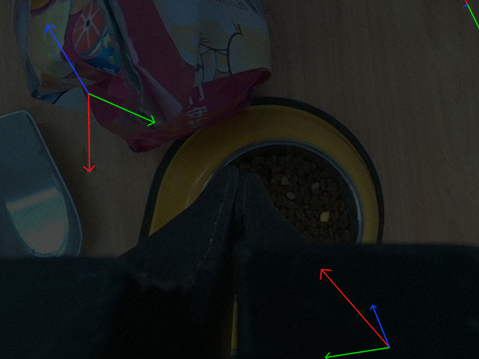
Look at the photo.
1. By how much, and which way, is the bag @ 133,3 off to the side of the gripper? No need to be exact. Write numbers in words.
Four centimetres to the left
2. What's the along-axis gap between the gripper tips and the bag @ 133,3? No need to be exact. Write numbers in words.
Seven centimetres
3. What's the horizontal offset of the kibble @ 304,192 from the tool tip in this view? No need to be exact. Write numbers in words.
Five centimetres to the right
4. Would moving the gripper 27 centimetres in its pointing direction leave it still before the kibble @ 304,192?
No
